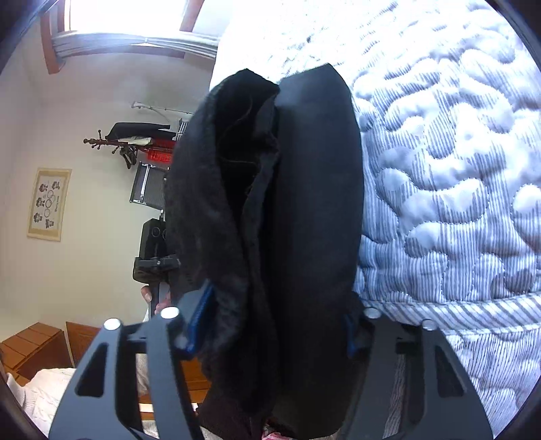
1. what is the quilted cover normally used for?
covering a bed
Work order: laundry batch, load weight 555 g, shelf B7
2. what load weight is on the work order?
555 g
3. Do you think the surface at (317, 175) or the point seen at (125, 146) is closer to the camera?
surface at (317, 175)
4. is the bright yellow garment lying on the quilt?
The garment on the quilt is black, not yellow.
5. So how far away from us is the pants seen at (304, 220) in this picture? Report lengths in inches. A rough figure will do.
4
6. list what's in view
A dark garment, a pale quilted cover, black gripper fingers, a framed picture on the wall and some wooden furniture.
